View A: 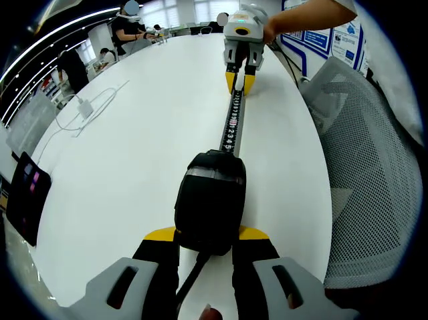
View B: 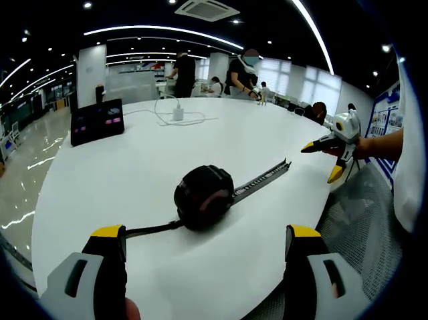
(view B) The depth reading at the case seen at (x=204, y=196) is 16.0cm.
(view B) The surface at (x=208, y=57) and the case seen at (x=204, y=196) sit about 710.8cm from each other.
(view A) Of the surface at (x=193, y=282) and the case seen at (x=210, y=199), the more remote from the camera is the surface at (x=193, y=282).
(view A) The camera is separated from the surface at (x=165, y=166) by 19.5cm.
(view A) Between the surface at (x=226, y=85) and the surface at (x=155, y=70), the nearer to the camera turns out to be the surface at (x=226, y=85).
